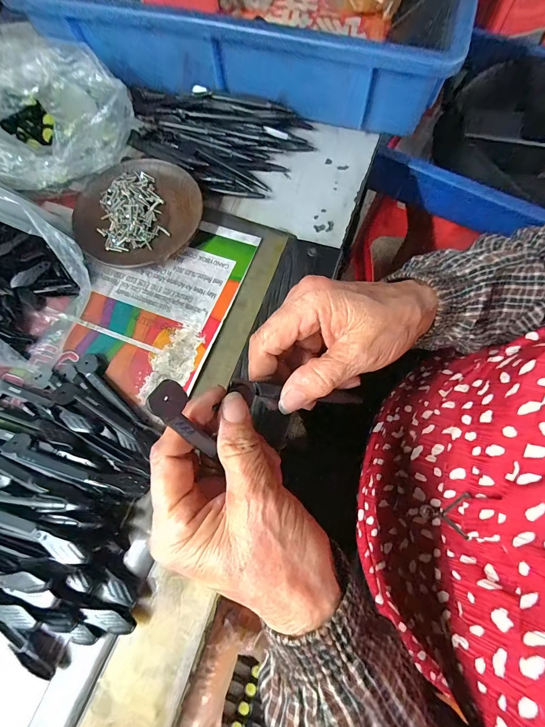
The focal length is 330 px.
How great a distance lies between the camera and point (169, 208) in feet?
1.004

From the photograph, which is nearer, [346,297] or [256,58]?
[346,297]

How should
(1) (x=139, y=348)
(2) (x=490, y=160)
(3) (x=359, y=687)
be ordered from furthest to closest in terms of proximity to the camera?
(2) (x=490, y=160) → (1) (x=139, y=348) → (3) (x=359, y=687)

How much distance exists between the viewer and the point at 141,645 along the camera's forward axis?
7.84 inches

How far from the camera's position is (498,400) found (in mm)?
212

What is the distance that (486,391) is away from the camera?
22.5cm

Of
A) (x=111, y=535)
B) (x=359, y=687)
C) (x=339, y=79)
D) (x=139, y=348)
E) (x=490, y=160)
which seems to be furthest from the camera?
(x=490, y=160)

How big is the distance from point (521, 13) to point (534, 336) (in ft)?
5.374

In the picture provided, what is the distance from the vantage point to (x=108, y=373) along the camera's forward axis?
25.9 centimetres

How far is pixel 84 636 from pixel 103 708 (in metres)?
0.042

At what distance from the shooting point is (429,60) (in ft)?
0.847

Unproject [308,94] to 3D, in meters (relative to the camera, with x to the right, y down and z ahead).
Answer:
(0.036, -0.265, 0.320)

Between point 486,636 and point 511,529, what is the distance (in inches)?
2.21

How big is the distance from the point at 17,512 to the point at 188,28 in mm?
414

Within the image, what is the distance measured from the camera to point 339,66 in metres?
0.284

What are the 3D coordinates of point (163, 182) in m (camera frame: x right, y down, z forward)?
(-0.105, -0.173, 0.312)

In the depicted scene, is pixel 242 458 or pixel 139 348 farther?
pixel 139 348

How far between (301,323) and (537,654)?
18.9 cm

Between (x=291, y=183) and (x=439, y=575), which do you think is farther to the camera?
(x=291, y=183)

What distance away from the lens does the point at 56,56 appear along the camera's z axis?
306 mm

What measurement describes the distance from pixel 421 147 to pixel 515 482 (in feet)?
1.812

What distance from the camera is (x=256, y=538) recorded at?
0.143m

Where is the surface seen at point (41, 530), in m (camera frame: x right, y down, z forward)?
(-0.133, 0.096, 0.188)
